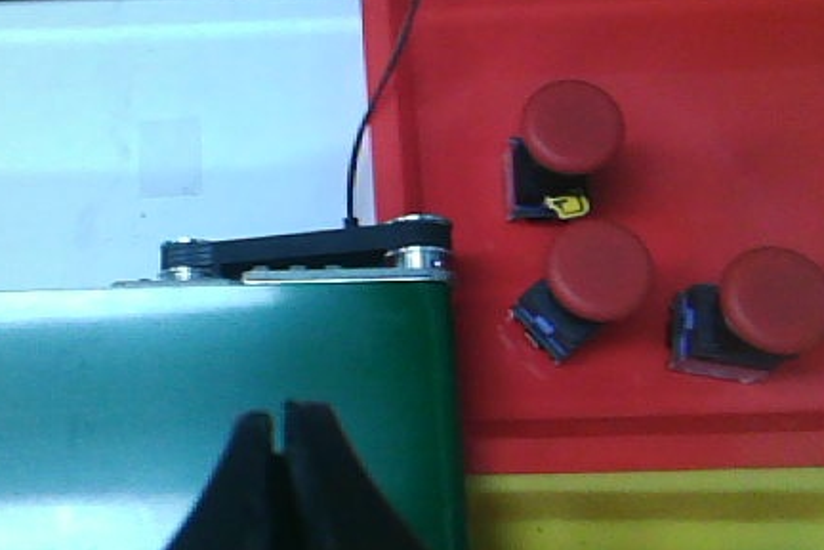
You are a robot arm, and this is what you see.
From the middle of the image, which direction, right or left, should a sideways sweep go so that it reaches the border having never met the red tray @ [735, 29]?
A. left B. right
A.
Which way should the camera pan to push the yellow tray @ [655, 535] further from the centre of the view, left or right?
A. right B. left
B.
Which image direction, left or right, takes a centred tool away from the red tray @ [735, 29]?
A. left B. right
A.
